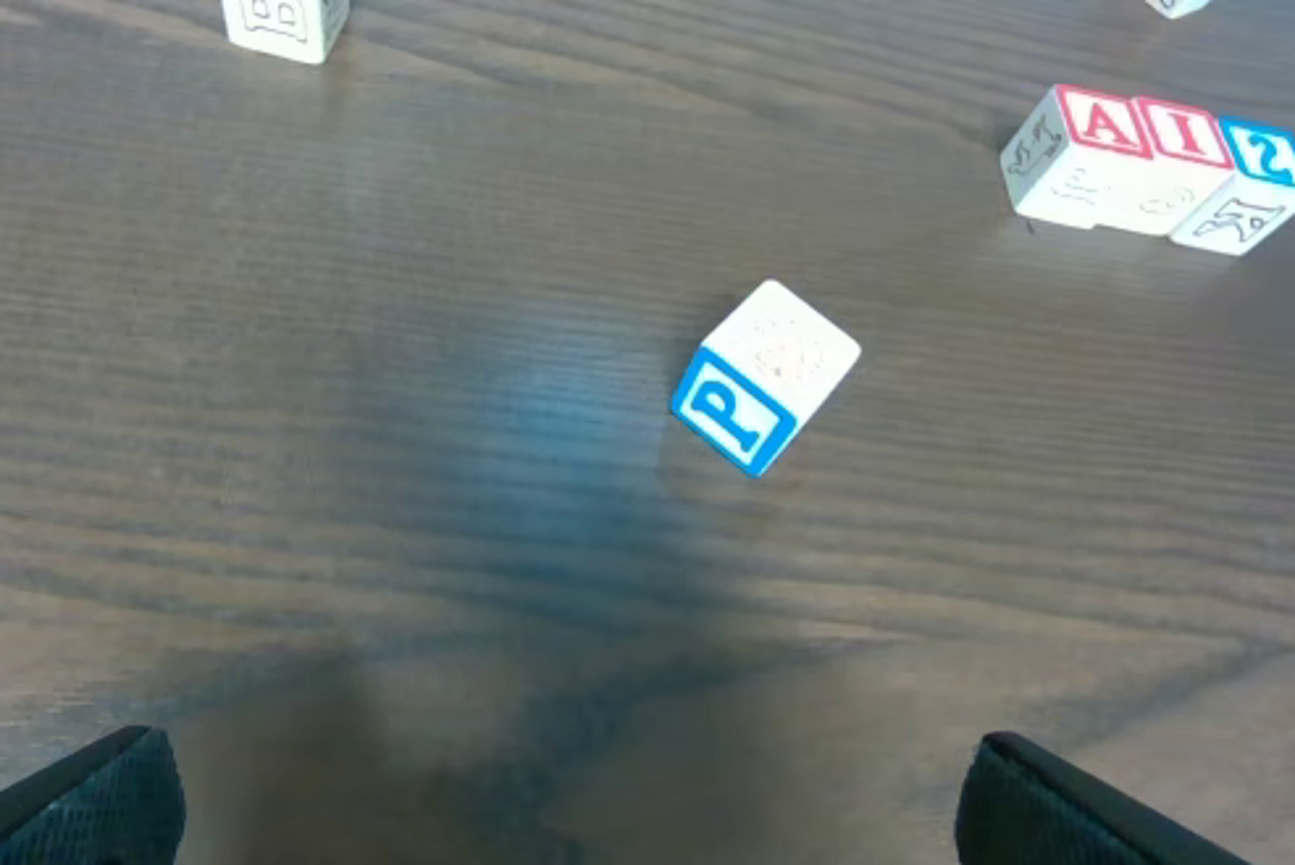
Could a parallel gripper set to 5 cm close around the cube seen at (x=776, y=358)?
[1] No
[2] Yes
2
